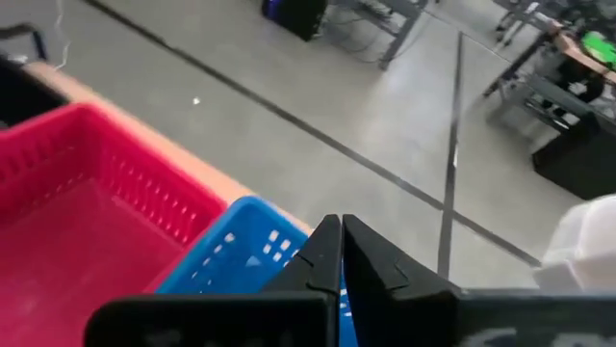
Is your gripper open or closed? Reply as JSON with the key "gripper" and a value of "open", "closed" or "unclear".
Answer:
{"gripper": "unclear"}
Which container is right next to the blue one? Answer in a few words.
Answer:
the pinkish-red basket
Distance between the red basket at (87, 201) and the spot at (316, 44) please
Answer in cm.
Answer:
approx 249 centimetres
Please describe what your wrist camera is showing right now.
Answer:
Two plastic baskets, one pinkish red and one blue with holes in its side, sit near the edge of a surface, with dark gripper parts at the bottom of the view. Beyond them is a grey floor crossed by dark lines, with blurry desks and dark box-like objects in the background. Part of a white object shows at the right edge.
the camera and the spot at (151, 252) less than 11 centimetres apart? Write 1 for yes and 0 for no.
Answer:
0
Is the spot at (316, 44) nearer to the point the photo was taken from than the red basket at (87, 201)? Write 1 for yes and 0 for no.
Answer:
0
